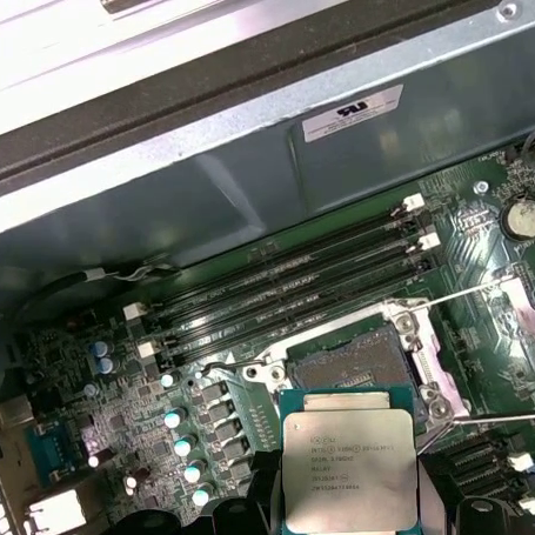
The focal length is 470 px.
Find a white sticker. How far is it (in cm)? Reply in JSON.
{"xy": [355, 112], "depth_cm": 13.1}
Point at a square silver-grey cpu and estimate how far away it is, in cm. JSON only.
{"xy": [348, 461], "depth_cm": 14.5}
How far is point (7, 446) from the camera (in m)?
0.215
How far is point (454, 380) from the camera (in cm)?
23.3
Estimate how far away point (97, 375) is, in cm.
24.2
